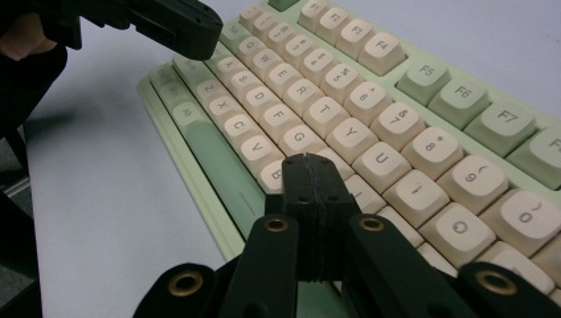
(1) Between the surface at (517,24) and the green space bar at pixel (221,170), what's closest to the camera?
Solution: That would be the green space bar at pixel (221,170).
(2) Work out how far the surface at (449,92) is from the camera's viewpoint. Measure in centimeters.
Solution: The camera is 12.4 cm from the surface at (449,92).
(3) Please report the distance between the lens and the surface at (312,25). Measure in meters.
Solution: Roughly 0.179 m.
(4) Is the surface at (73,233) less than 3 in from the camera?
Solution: no
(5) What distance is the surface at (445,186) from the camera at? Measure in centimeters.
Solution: About 11.1 cm.
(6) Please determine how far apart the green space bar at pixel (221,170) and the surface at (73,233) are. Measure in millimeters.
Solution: ~106 mm
